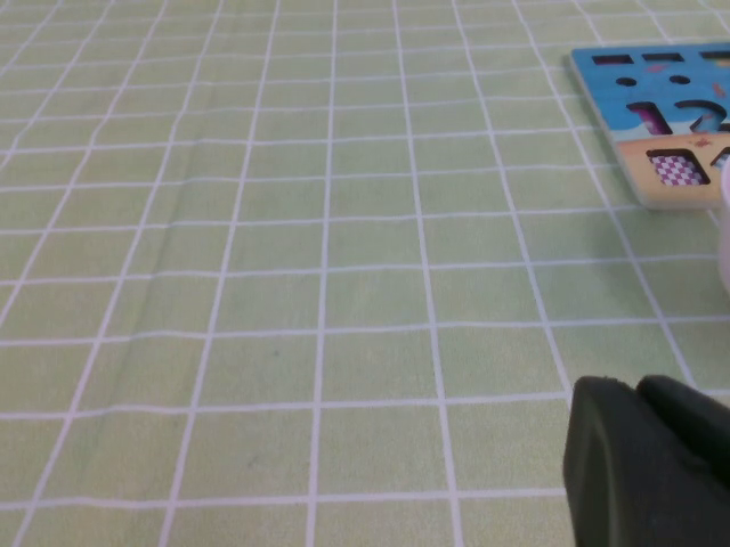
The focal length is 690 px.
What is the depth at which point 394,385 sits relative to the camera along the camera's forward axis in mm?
276

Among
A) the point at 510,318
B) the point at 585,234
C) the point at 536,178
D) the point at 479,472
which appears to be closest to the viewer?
the point at 479,472

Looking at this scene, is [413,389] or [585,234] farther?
[585,234]

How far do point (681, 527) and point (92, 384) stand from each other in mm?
260

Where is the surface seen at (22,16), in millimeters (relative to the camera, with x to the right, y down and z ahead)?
(-290, -223, 588)

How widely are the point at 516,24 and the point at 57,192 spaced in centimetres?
35.2

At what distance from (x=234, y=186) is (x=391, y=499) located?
0.211m

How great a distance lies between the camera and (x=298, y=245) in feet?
1.131

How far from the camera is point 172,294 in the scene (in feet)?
1.056

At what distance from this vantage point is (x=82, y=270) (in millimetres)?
338

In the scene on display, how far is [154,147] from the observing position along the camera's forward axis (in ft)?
1.381

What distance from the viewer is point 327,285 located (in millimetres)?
322

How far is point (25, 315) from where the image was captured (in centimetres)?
31.6

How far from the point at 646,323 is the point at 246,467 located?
0.571ft

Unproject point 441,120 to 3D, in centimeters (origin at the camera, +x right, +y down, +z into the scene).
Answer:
(4.6, -9.9, 43.0)

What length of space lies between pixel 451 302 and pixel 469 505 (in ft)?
0.324

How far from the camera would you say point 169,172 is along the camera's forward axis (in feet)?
1.308

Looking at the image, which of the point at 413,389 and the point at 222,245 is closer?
the point at 413,389

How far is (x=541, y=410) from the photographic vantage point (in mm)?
264

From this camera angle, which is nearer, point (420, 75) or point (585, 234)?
point (585, 234)

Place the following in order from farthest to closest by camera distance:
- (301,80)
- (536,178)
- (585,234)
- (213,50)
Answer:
(213,50) → (301,80) → (536,178) → (585,234)

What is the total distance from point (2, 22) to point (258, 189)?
1.163 feet

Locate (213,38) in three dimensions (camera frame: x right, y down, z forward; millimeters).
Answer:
(-117, -187, 537)
